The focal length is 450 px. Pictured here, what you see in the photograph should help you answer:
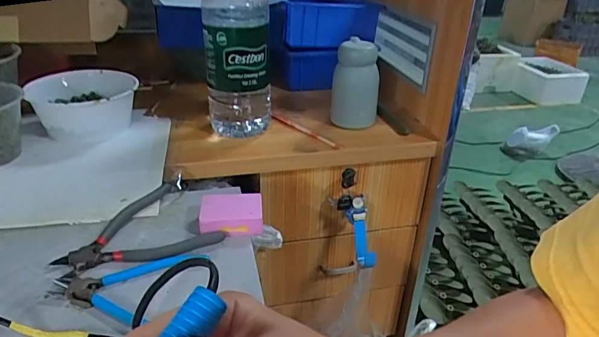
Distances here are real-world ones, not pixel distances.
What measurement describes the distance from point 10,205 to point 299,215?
0.441 metres

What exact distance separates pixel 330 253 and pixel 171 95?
0.491 m

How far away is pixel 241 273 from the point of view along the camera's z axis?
49.3 cm

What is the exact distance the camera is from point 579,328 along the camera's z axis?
289mm

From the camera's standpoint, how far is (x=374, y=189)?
805 mm

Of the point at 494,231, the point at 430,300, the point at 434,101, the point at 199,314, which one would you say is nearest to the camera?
the point at 199,314

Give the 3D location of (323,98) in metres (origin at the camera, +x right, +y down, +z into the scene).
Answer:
(0.052, -0.153, 0.988)

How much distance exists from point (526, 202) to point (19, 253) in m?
1.710

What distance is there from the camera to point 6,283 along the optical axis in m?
0.467

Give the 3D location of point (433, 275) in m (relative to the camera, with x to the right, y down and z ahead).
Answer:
(0.416, 0.332, 1.396)

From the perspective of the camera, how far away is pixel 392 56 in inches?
42.94

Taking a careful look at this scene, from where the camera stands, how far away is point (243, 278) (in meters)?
0.488

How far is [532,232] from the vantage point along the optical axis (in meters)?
1.620

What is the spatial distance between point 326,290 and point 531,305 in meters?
0.608

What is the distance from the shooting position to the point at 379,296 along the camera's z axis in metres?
0.939

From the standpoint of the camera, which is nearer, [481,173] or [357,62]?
[357,62]

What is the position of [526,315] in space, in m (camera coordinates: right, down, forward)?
(0.157, 0.102, 0.311)

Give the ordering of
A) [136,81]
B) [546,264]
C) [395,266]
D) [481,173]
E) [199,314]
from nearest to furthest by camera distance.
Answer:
[199,314] < [546,264] < [136,81] < [395,266] < [481,173]

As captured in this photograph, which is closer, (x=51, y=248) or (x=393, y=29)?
(x=51, y=248)

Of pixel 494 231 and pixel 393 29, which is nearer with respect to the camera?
pixel 393 29

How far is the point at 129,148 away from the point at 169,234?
9.79 inches

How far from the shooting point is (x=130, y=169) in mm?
671

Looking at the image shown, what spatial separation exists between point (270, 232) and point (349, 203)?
6.66 inches
